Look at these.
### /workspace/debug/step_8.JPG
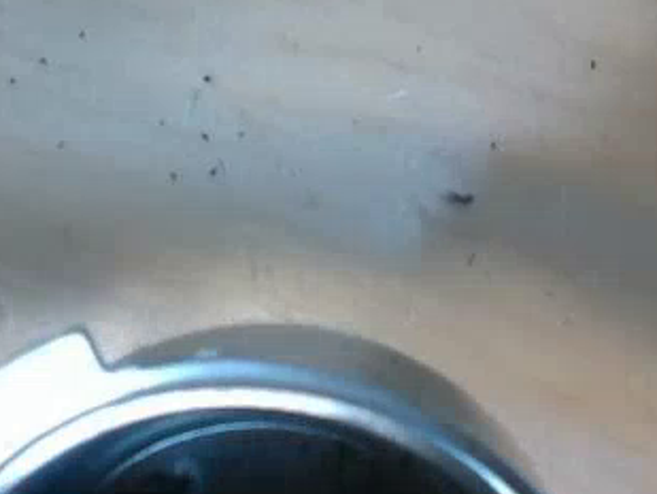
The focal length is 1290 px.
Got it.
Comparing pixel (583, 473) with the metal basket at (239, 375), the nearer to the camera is the metal basket at (239, 375).
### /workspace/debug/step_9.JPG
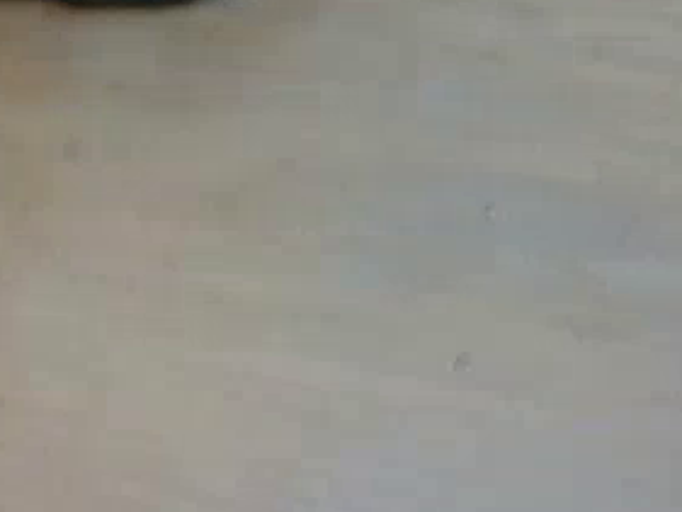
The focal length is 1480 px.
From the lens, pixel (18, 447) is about 13.6 inches away.
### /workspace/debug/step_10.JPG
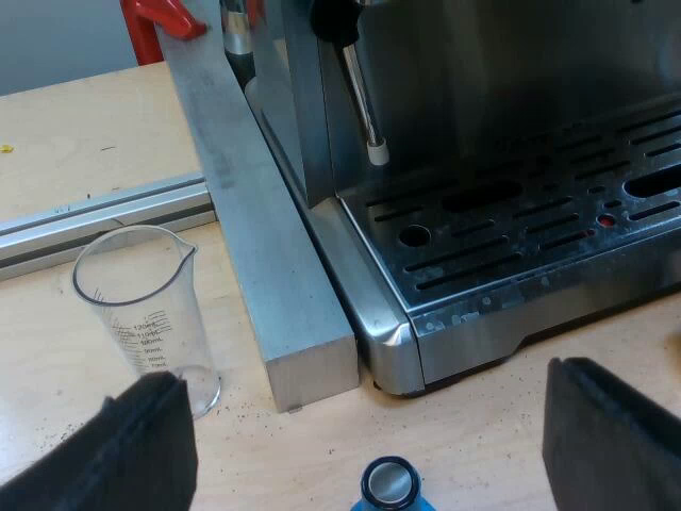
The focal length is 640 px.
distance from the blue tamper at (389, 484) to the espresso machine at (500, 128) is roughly 10.5 inches
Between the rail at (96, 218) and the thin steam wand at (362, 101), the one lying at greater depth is the rail.
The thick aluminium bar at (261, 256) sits 15.6 inches from the camera.
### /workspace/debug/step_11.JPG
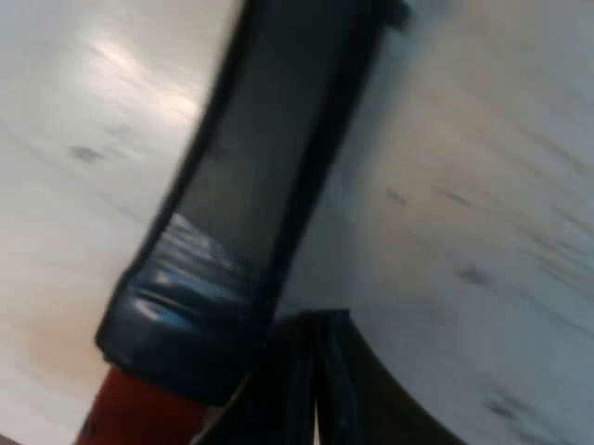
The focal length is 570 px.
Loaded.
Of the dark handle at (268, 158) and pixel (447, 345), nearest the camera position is the dark handle at (268, 158).
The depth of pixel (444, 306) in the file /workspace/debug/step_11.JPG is 4.5 inches.
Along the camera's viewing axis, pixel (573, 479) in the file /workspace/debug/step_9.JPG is 12.5 inches out.
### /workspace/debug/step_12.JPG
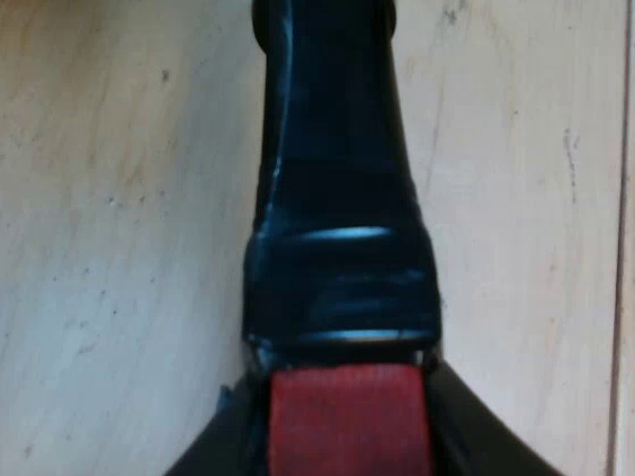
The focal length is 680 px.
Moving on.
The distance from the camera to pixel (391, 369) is 3.4 inches.
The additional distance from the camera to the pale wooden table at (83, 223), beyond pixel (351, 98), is 5.3 inches.
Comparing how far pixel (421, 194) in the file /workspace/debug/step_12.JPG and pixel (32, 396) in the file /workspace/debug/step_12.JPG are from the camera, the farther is pixel (421, 194) in the file /workspace/debug/step_12.JPG.
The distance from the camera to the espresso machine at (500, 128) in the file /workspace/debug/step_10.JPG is 17.3 inches.
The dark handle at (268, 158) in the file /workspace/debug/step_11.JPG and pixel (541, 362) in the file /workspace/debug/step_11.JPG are 2.7 inches apart.
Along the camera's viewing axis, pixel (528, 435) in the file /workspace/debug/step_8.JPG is 9.5 inches out.
